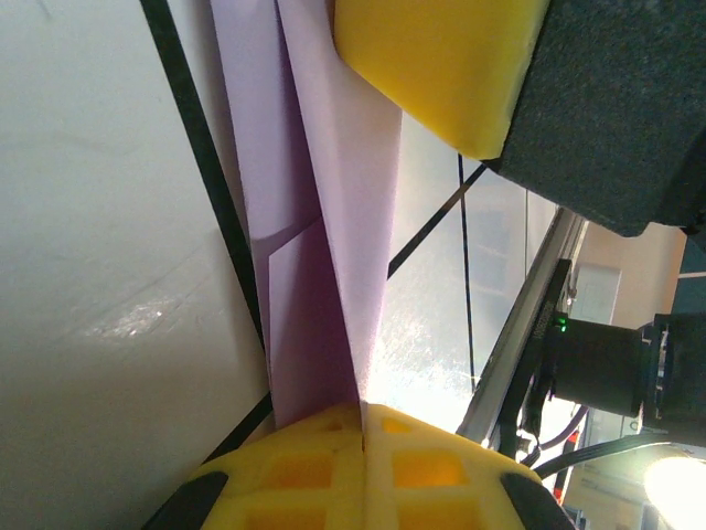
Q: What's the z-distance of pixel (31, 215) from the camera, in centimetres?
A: 4.5 cm
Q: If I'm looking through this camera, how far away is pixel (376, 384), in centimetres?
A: 11.9 cm
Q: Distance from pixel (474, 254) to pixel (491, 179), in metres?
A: 0.033 m
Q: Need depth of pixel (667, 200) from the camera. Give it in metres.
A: 0.081 m
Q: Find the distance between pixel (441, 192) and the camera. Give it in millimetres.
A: 139 mm
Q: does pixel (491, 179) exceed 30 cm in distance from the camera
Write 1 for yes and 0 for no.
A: 0
